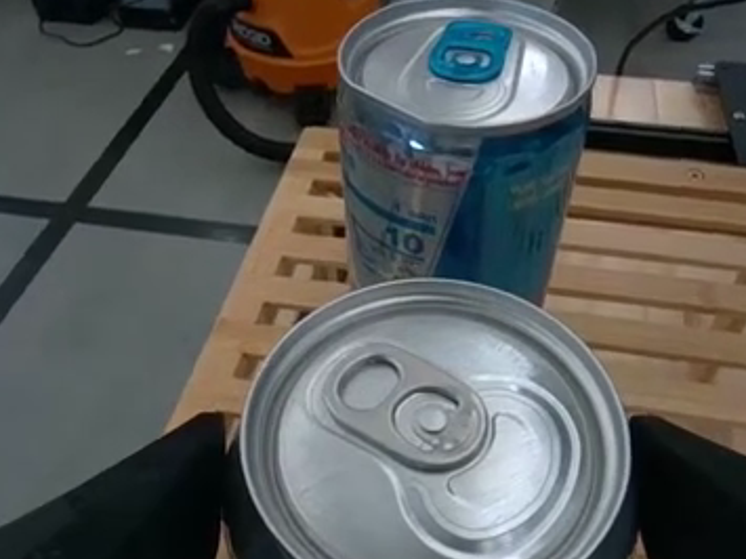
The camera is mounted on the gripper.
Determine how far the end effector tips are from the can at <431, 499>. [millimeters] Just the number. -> 19
